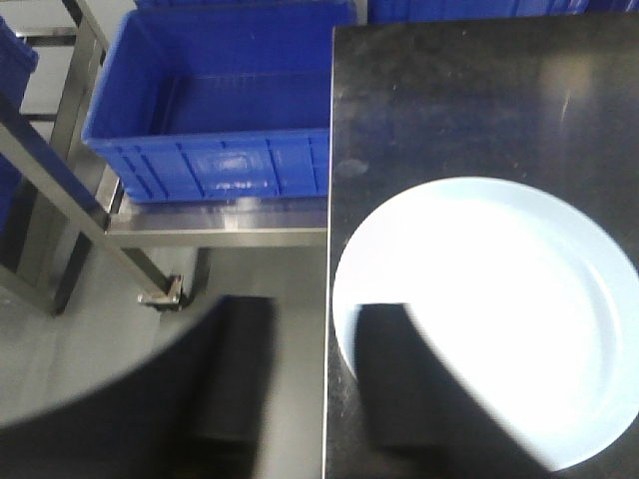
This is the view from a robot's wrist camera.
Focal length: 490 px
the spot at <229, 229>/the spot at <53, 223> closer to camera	The spot at <229, 229>
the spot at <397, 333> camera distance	100 millimeters
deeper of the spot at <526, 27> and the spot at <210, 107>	The spot at <210, 107>
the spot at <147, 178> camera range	826 millimeters
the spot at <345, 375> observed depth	302 millimeters
